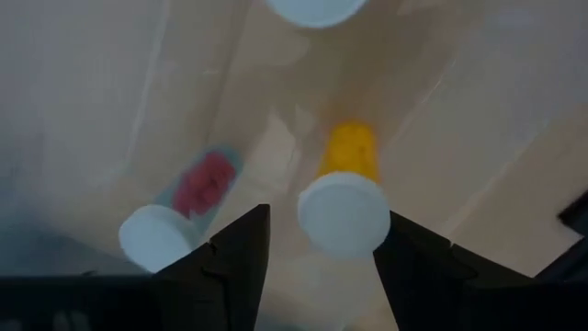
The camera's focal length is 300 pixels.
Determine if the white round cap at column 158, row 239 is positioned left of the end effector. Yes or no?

yes

